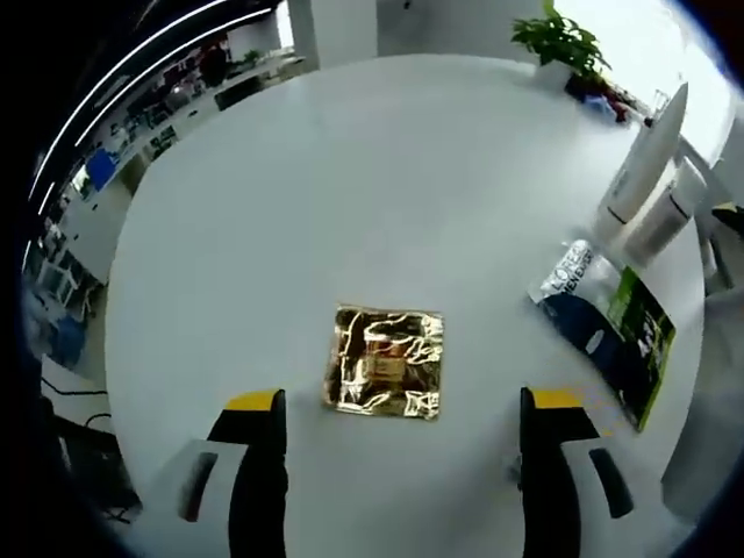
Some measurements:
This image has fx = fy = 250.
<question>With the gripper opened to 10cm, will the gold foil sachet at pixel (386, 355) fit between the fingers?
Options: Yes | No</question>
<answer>Yes</answer>
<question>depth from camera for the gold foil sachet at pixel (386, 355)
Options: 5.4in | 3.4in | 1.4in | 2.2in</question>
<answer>5.4in</answer>
